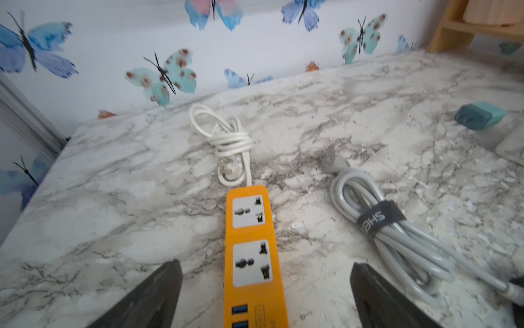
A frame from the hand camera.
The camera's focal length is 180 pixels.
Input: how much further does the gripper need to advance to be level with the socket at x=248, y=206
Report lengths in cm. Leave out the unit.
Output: 10
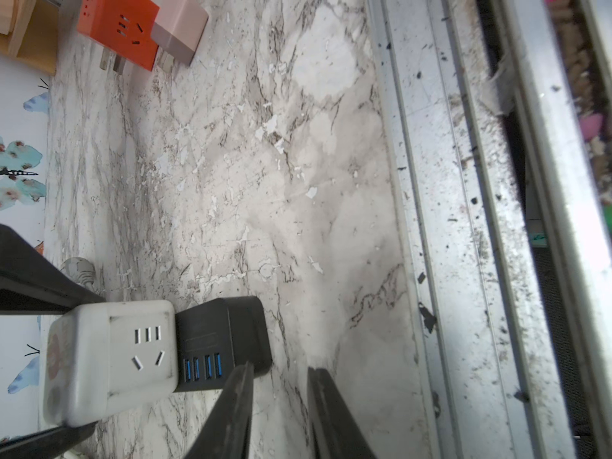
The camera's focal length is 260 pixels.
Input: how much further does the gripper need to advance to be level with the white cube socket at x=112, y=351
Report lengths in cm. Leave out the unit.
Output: 4
